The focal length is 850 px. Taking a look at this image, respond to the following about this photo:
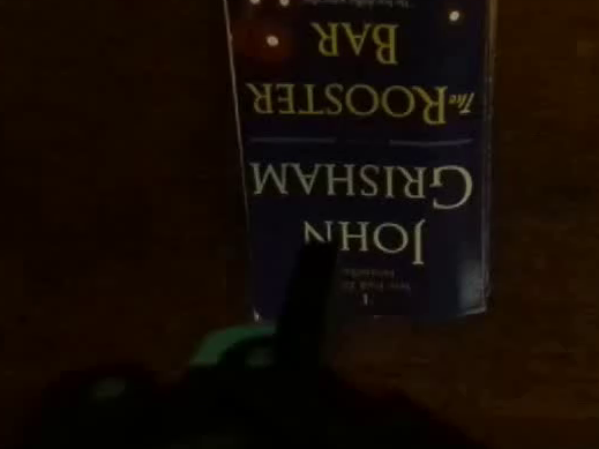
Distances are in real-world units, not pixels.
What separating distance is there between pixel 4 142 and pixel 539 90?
24.6 cm

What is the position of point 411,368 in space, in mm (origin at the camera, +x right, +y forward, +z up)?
(58, 438, -74)

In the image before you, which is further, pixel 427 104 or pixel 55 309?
pixel 55 309

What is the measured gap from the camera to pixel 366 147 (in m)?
0.360

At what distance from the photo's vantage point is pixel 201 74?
1.246 ft

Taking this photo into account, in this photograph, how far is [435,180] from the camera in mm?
362

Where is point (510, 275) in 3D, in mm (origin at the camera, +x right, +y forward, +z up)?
(103, 405, -25)

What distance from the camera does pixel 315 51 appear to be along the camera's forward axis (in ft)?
1.135

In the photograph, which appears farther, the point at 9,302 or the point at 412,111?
the point at 9,302

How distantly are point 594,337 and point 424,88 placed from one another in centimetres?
16.4

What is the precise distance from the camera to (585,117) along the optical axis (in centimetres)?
36.2

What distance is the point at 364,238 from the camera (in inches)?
15.07

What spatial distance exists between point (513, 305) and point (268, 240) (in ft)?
0.408

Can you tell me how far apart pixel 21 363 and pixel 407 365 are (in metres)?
0.203

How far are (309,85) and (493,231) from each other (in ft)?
0.377

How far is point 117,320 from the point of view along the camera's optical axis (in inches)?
17.80

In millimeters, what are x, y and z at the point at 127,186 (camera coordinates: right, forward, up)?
(-80, 413, 19)

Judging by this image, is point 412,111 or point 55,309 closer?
point 412,111

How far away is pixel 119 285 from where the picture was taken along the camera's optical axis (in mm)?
442

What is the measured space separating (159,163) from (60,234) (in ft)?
0.218

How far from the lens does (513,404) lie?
1.439ft
